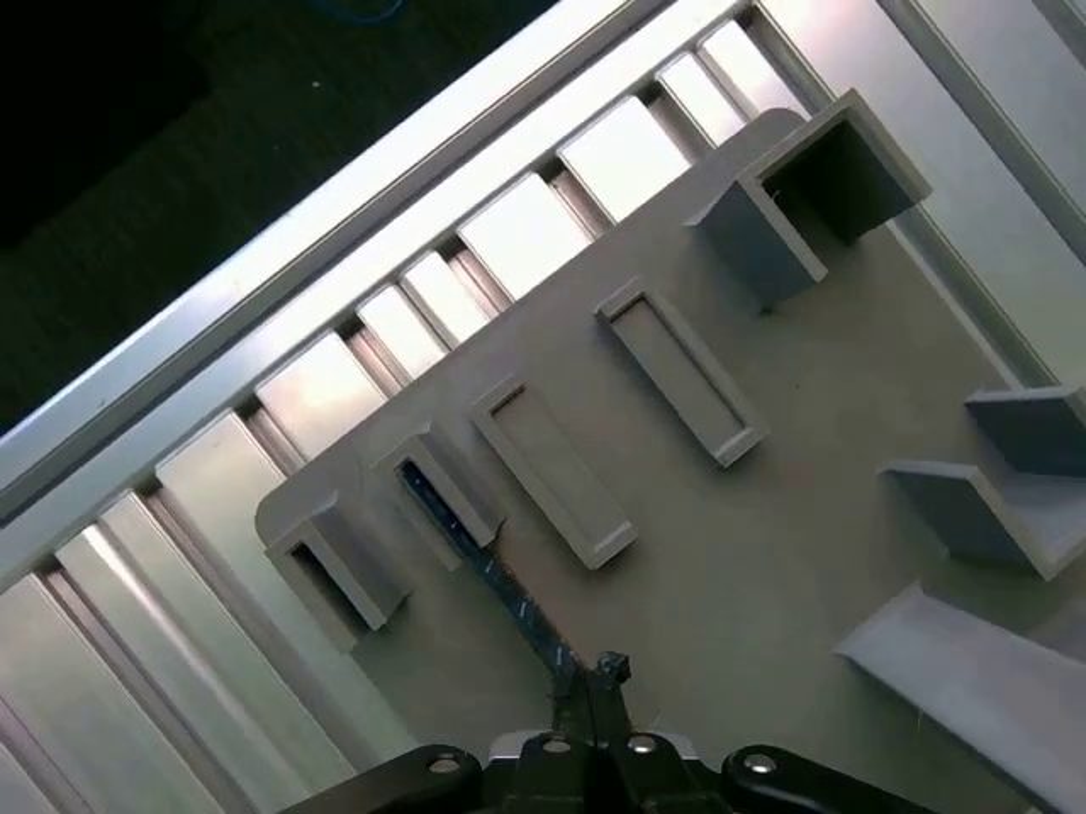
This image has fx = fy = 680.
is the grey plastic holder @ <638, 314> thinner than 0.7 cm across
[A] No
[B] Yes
[A]
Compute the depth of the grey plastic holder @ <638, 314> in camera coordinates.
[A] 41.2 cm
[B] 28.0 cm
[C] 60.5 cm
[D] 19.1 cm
[D]
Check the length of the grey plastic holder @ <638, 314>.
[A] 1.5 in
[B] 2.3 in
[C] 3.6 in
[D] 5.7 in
[B]
